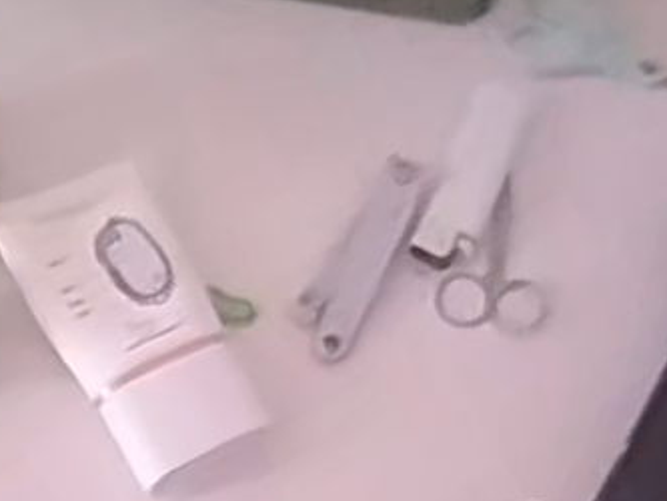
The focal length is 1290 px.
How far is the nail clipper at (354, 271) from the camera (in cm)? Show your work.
Opposite edges: (409, 160), (313, 352)
Physical size ≈ 6.9 cm
Size in the image = sqrt((409 - 313)^2 + (352 - 160)^2) = 215 px
Distance = focal length * physical size / size in the image = 1290 * 6.9 / 215 = 41.4 cm
